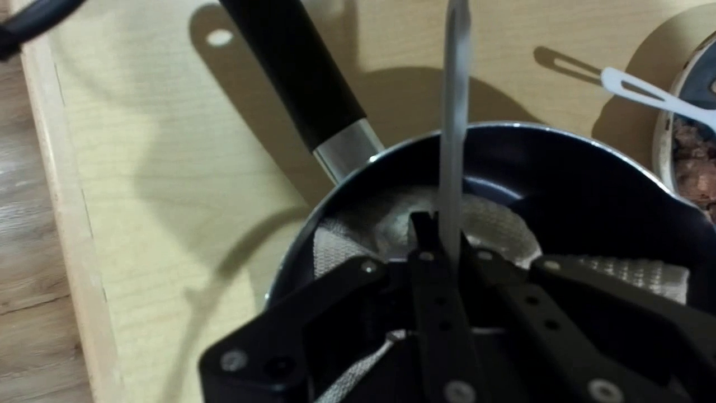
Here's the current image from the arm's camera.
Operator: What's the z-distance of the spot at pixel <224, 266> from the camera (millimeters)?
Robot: 247
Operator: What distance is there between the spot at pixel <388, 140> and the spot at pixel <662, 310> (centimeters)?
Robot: 18.0
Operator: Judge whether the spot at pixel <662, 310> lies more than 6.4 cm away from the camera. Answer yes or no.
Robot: yes
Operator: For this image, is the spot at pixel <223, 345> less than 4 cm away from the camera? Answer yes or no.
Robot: no
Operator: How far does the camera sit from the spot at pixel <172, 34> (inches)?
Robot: 10.0
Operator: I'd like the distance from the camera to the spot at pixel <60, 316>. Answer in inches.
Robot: 37.7
